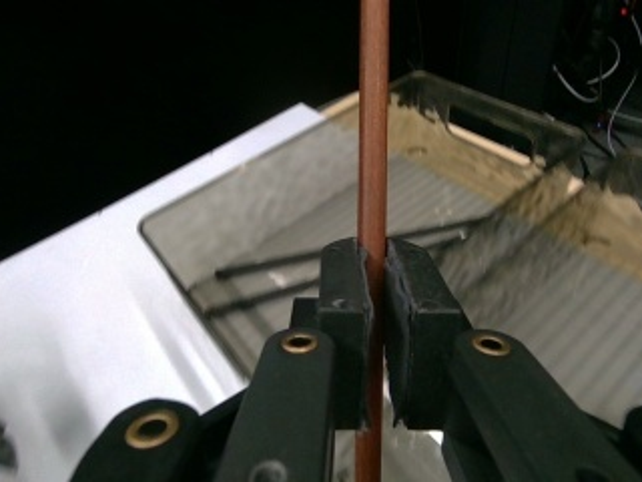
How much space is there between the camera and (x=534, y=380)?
59 millimetres

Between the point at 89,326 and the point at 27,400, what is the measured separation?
60 millimetres

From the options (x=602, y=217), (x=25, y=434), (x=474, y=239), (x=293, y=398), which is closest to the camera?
(x=293, y=398)

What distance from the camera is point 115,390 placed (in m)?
0.29

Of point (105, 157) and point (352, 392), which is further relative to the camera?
point (105, 157)

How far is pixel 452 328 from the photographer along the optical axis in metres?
0.07

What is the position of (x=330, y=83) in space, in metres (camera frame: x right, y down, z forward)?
(0.035, -0.595, 1.645)

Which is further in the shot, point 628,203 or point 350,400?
point 628,203

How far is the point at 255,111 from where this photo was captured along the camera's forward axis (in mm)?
1471

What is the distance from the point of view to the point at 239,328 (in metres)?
0.30

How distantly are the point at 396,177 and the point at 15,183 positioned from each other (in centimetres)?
106.7

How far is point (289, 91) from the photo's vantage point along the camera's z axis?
1.52 meters

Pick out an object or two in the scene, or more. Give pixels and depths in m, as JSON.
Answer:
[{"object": "chopstick", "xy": [374, 121], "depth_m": 0.095}]

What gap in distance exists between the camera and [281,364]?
0.207ft

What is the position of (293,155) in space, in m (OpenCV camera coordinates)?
(-0.021, -0.066, 0.337)

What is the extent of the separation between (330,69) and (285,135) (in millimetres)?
1255

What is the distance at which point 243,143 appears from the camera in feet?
1.54

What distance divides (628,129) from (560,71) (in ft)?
1.17
